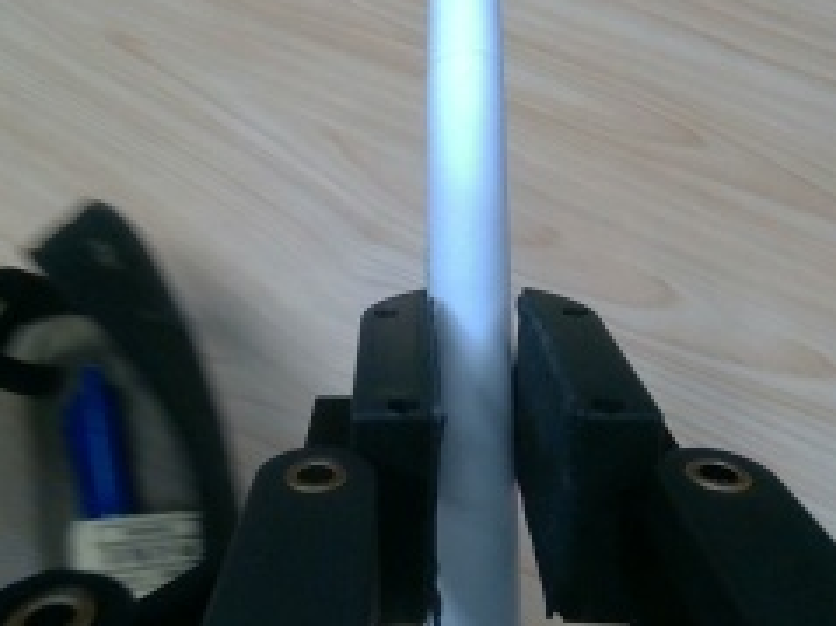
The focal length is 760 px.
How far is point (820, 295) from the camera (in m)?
0.232
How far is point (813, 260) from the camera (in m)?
0.239
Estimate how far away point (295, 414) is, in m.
0.232
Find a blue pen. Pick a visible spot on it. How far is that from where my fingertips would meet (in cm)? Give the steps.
Where the fingertips would meet: at (457, 368), depth ≈ 11.2 cm
Blue pen: at (92, 410), depth ≈ 23.3 cm
Forward = object depth − fingertip depth = 23.3 − 11.2 = 12.1 cm
Right of the fingertips ≈ -10.2 cm
Down from the fingertips ≈ 2.0 cm
Distance = √(forward² + right² + down²) = √(12.1² + (-10.2)² + 2.0²) = 16.0 cm
